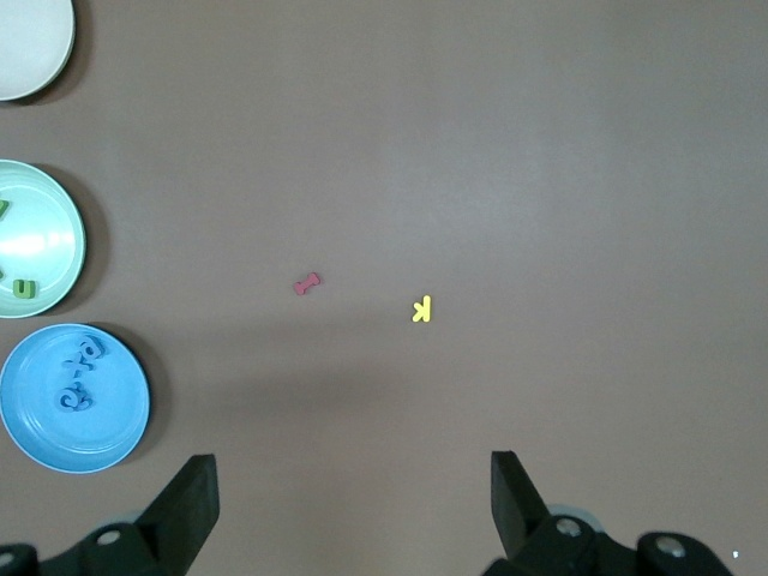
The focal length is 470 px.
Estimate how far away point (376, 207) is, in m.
0.584
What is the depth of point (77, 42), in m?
0.578
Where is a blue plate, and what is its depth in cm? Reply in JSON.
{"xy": [73, 384], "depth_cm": 60.9}
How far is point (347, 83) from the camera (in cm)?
57.2
